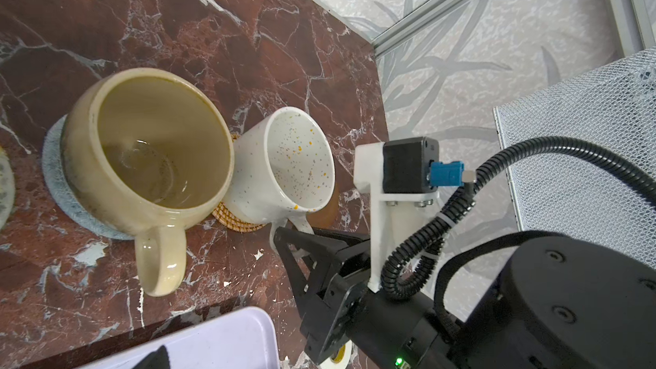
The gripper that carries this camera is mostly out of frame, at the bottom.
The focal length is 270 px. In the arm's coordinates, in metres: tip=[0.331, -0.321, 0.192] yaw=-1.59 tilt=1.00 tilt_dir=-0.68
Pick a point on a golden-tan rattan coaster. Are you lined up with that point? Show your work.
Golden-tan rattan coaster: pixel (231, 220)
Spot straight below the gripper: (140, 324)
Offset right in the picture ≈ 0.076 m
Offset up in the picture ≈ 0.094 m
Picture right, in the arm's axes = (cos(yaw), sin(yaw)) = (cos(-1.59), sin(-1.59)) = (-0.019, -1.000)
Picture up, in the arm's axes = (-sin(yaw), cos(yaw)) = (1.000, -0.019)
Move = offset right × picture right + offset up × picture up = 0.076 × (-0.019, -1.000) + 0.094 × (1.000, -0.019) = (0.093, -0.078) m
Goal = tip + move = (0.331, -0.321) + (0.093, -0.078) = (0.424, -0.399) m
Length of the move = √(0.093² + (-0.078)²) = 0.121 m
Lined up (within 0.02 m)? 0.121 ≥ 0.02, so no
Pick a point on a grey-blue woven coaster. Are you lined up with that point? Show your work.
Grey-blue woven coaster: pixel (60, 192)
Spot straight below the gripper: (140, 324)
Offset right in the picture ≈ -0.066 m
Offset up in the picture ≈ 0.090 m
Picture right, in the arm's axes = (cos(yaw), sin(yaw)) = (cos(-1.59), sin(-1.59)) = (-0.019, -1.000)
Picture up, in the arm's axes = (-sin(yaw), cos(yaw)) = (1.000, -0.019)
Move = offset right × picture right + offset up × picture up = -0.066 × (-0.019, -1.000) + 0.090 × (1.000, -0.019) = (0.091, 0.064) m
Goal = tip + move = (0.331, -0.321) + (0.091, 0.064) = (0.422, -0.257) m
Length of the move = √(0.091² + 0.064²) = 0.111 m
Lined up (within 0.02 m)? 0.111 ≥ 0.02, so no
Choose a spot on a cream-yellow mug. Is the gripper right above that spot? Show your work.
Cream-yellow mug: pixel (158, 155)
Spot straight below the gripper: (140, 324)
Offset right in the picture ≈ -0.007 m (measured parallel to the ground, though from here the point appears right of the landing spot)
Offset up in the picture ≈ 0.135 m
Picture right, in the arm's axes = (cos(yaw), sin(yaw)) = (cos(-1.59), sin(-1.59)) = (-0.019, -1.000)
Picture up, in the arm's axes = (-sin(yaw), cos(yaw)) = (1.000, -0.019)
Move = offset right × picture right + offset up × picture up = -0.007 × (-0.019, -1.000) + 0.135 × (1.000, -0.019) = (0.135, 0.004) m
Goal = tip + move = (0.331, -0.321) + (0.135, 0.004) = (0.466, -0.317) m
Length of the move = √(0.135² + 0.004²) = 0.135 m
Lined up (within 0.02 m)? 0.135 ≥ 0.02, so no
